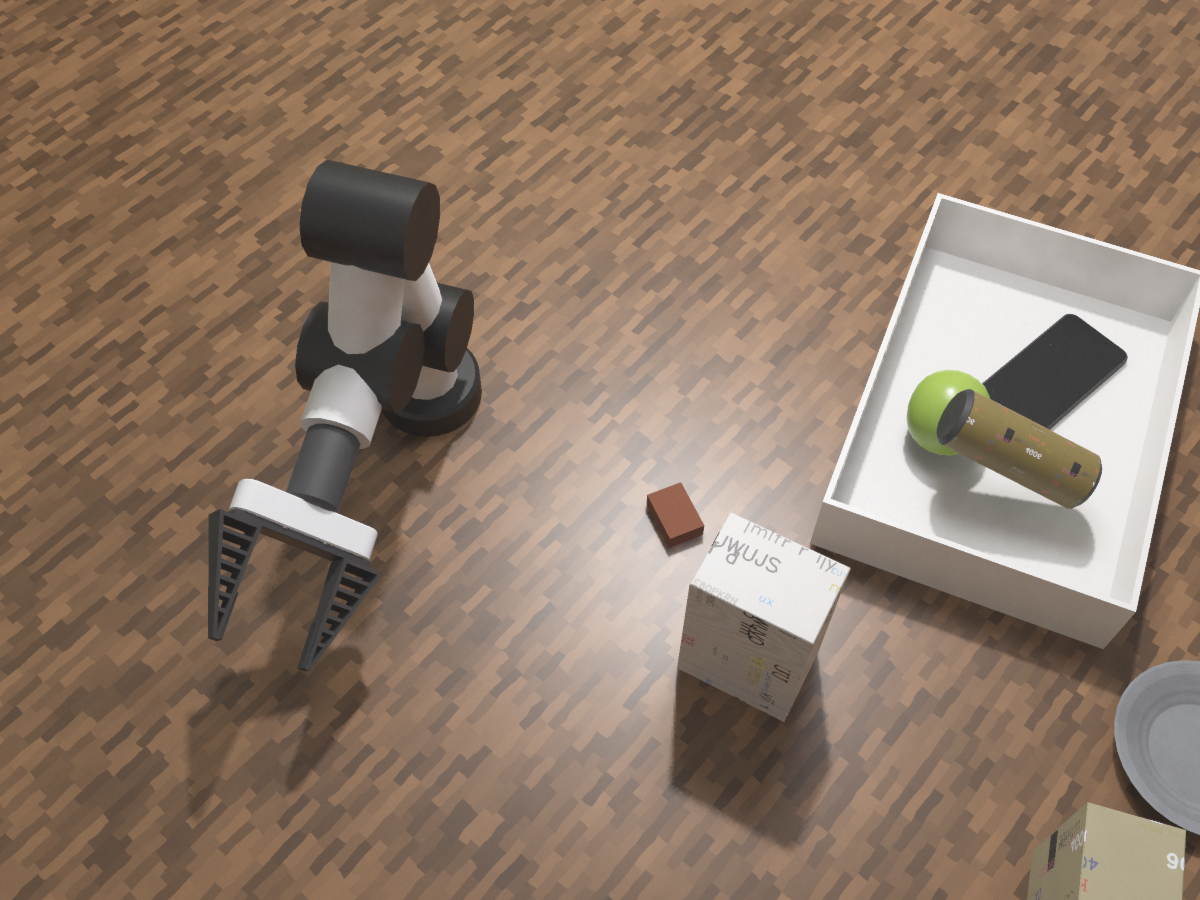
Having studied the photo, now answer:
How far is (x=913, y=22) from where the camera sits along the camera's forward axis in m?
1.484

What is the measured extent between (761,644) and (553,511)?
270mm

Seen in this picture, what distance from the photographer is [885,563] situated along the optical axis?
3.577 ft

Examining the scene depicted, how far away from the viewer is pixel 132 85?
1420 millimetres

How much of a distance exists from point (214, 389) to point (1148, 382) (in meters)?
0.896

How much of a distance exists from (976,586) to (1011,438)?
0.421ft

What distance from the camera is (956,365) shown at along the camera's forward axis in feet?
3.986

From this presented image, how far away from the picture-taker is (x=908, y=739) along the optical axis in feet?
3.343

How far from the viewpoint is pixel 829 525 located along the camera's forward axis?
1077 mm

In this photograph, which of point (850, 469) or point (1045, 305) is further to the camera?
point (1045, 305)

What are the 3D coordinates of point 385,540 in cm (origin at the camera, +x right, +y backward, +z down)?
(-19.0, -111.3, 8.0)

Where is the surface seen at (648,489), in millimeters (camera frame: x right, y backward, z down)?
(44, -1143, 36)

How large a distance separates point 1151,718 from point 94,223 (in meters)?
1.117

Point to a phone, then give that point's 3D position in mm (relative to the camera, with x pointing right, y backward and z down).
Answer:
(1056, 371), at (437, -1202, -75)

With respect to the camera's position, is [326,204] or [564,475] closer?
[326,204]

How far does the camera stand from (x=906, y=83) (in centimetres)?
142.9

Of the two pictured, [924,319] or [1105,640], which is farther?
[924,319]

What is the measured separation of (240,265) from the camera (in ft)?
4.202

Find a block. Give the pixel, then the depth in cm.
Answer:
(675, 514), 110.9 cm
